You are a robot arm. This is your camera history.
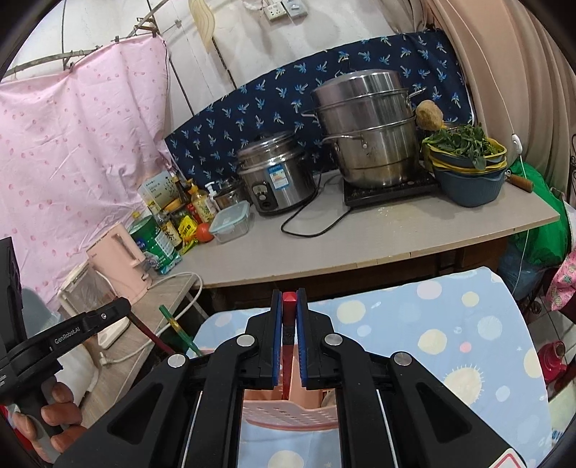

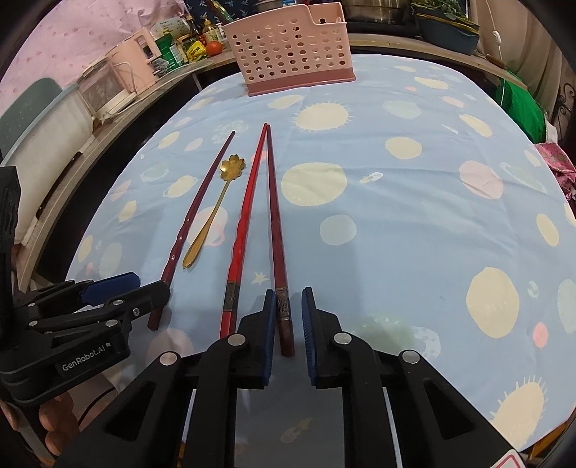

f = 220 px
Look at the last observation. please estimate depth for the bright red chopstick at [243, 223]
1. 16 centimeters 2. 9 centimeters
1
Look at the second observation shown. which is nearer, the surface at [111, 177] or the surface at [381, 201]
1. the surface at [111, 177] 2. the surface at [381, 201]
2
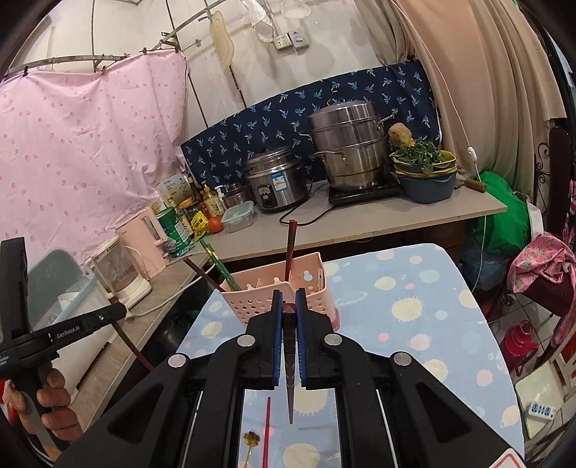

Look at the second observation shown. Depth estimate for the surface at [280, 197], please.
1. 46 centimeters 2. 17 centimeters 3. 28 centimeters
2
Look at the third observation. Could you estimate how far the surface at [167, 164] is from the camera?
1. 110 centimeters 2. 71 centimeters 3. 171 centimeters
1
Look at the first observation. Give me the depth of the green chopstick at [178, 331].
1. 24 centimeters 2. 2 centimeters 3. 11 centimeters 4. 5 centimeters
1
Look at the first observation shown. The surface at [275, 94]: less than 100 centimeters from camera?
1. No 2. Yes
2
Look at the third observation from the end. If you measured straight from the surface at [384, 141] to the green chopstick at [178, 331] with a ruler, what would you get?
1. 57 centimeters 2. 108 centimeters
1
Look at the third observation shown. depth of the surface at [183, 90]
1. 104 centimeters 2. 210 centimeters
1
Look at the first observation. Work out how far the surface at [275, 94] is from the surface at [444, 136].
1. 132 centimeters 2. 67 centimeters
2
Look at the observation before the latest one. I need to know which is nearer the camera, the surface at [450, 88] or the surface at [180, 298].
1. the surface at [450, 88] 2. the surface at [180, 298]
2
